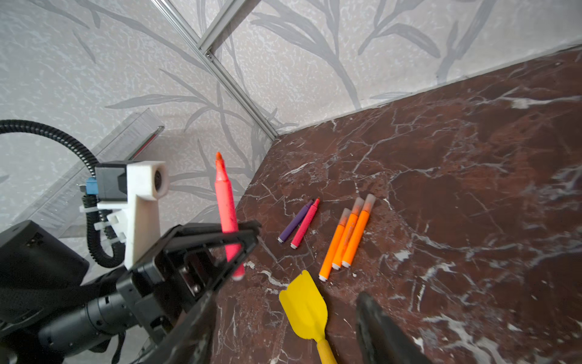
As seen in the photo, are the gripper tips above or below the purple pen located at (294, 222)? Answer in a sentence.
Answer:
In the photo, the gripper tips are below the purple pen located at (294, 222).
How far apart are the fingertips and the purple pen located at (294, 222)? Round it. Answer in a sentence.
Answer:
The straight-line distance between the gripper tips and the purple pen located at (294, 222) is 0.38 m.
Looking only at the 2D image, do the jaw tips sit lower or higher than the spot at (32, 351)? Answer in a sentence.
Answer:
In the 2D image, the jaw tips appear higher than the spot at (32, 351).
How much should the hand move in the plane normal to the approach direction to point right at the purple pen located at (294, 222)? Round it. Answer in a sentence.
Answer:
The in-plane displacement from the gripper axis to the purple pen located at (294, 222) amounts to 0.03 m right and 0.20 m down.
